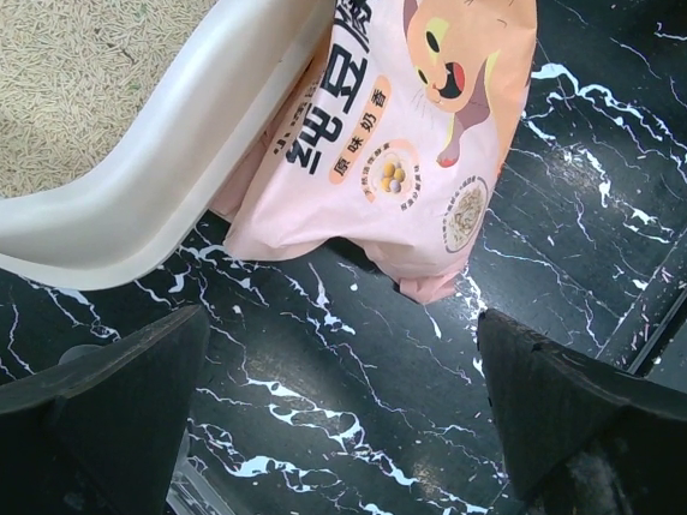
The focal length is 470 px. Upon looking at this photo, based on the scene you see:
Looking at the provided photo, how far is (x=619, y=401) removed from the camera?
7.6 centimetres

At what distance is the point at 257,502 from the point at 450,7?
14.40 inches

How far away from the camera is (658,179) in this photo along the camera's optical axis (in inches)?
15.15

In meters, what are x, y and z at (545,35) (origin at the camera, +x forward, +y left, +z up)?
(0.375, -0.164, 0.180)

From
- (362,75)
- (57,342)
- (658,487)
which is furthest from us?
(57,342)

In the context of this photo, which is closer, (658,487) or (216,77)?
(658,487)

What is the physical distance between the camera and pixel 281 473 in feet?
1.18

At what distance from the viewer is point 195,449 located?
13.94 inches

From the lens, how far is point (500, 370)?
0.13m

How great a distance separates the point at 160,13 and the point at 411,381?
1.078ft

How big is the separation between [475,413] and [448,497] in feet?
0.23

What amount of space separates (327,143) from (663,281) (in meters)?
0.34

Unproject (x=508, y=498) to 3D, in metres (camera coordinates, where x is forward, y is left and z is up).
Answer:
(0.377, -0.135, -0.197)

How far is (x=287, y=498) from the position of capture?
0.36 m

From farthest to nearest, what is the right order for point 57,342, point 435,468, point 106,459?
point 435,468
point 57,342
point 106,459

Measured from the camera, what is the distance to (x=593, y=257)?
380mm

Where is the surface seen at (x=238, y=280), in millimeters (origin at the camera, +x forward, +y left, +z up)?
(356, 80, -17)

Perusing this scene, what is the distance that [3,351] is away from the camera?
34.2 cm

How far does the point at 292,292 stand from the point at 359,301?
0.05 m

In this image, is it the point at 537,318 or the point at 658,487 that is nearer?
the point at 658,487

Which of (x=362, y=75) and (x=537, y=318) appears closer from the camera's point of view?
(x=362, y=75)

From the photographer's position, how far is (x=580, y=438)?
3.32 inches
